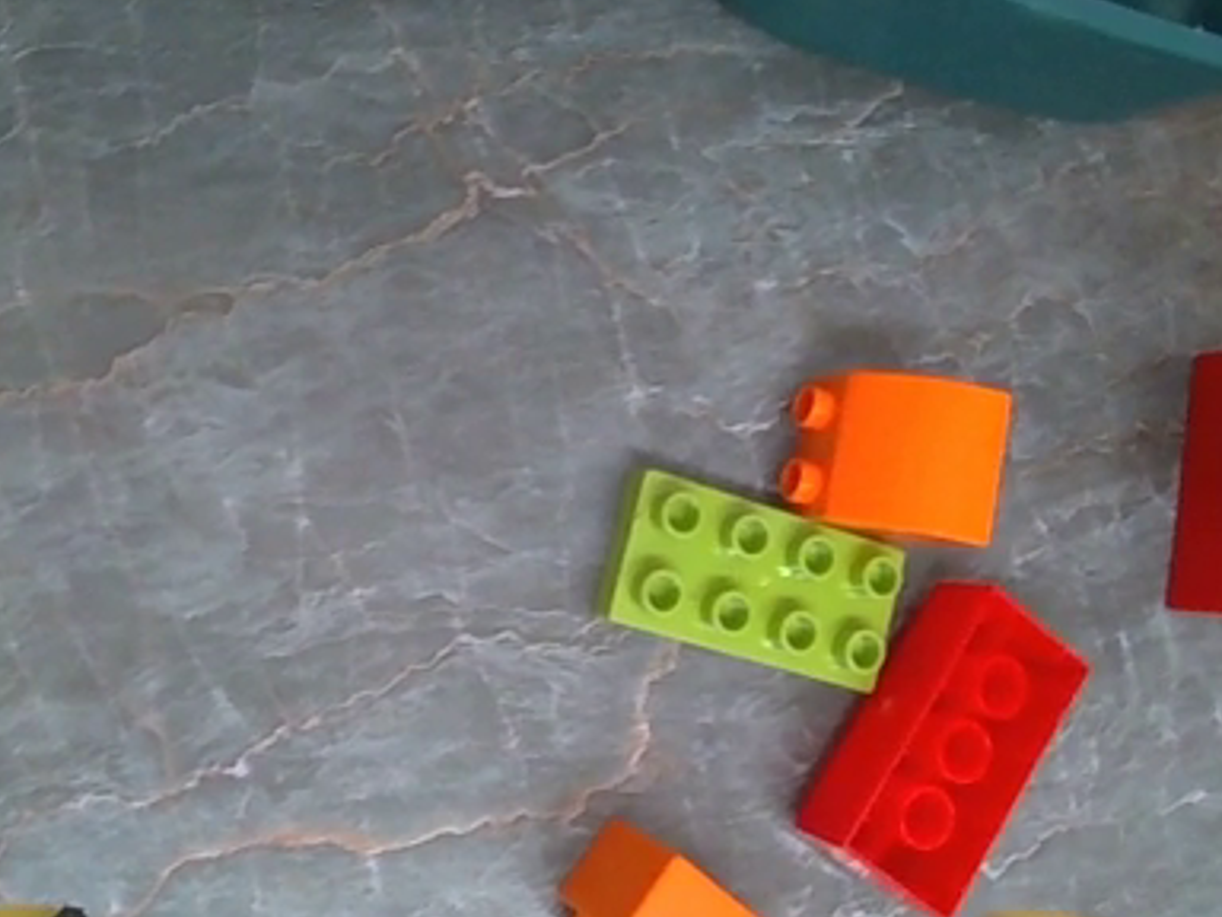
[request] After turning this image 90 degrees to the right, is the orange curved brick seen at (898, 453) in the bottom or top half?
[reply] Bottom.
[request] Looking at a transparency of this image from its reverse side, is the orange curved brick seen at (898, 453) to the right or left?
[reply] Left.
